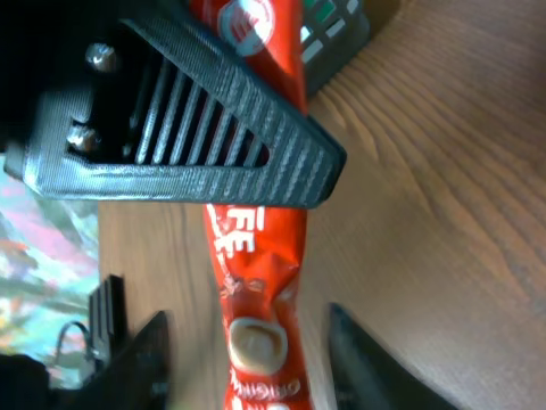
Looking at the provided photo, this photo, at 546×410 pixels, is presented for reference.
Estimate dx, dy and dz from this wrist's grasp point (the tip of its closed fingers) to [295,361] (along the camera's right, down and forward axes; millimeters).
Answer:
(15, 7, 5)

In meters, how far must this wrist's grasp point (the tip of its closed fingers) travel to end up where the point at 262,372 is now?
0.011

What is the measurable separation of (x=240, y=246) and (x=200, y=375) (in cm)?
32.8

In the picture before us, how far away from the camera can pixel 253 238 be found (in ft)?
0.319

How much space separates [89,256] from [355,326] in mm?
1064

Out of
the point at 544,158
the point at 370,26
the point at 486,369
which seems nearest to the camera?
the point at 486,369

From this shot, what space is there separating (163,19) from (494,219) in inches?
10.40

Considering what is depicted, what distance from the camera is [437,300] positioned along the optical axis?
0.270m

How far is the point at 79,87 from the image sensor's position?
0.293 feet

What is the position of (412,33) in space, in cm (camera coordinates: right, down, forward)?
(14.3, -17.7, 39.3)

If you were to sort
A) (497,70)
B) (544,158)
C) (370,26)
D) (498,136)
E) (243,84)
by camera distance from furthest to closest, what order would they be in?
(370,26) → (497,70) → (498,136) → (544,158) → (243,84)

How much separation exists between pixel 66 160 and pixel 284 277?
0.216 feet

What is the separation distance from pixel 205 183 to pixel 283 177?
2.0 cm

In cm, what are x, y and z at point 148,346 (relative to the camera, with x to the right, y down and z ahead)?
(-2.5, 2.9, 7.2)

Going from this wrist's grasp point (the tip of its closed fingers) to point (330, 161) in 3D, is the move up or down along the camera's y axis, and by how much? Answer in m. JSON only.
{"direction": "up", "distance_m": 0.044}

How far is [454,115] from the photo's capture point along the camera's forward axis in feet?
1.059

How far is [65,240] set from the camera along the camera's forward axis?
93.3 cm

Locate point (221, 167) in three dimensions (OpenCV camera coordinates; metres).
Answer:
(-0.013, -0.009, 0.089)

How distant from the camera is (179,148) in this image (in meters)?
0.092

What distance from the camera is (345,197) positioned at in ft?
1.173

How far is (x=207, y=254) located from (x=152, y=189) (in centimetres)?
36.6

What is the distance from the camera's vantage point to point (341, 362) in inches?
3.18

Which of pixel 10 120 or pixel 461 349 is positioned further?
pixel 461 349

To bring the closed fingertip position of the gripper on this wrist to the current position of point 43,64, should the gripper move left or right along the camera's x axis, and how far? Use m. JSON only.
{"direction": "left", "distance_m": 0.050}

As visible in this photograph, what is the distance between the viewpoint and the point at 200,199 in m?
0.091

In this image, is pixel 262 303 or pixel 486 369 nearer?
pixel 262 303

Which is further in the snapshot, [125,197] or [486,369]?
[486,369]
